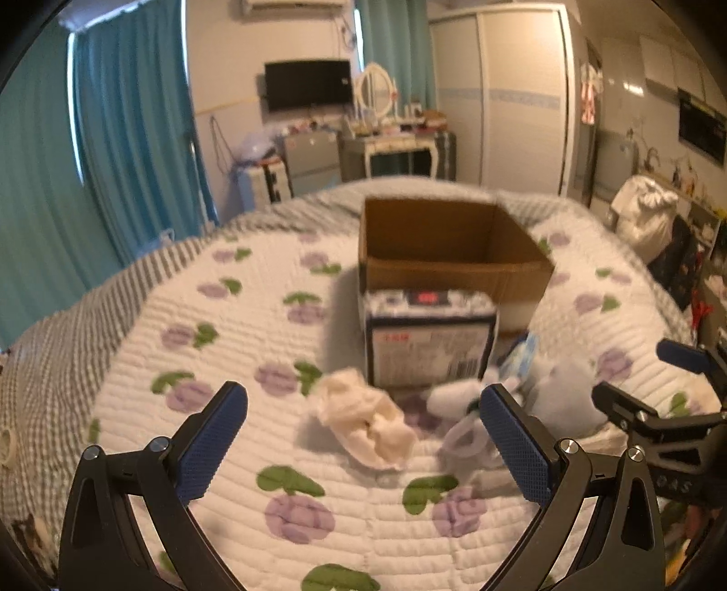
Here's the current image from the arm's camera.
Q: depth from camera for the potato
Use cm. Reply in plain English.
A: No potato in view, so I can't say.
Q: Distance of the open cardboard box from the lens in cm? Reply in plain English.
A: The open cardboard box sits about 43.3 cm away.
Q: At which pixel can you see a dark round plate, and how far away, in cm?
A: The camera can't see the dark round plate from here.
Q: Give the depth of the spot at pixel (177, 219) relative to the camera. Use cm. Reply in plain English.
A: It's roughly 170.4 cm from the lens.
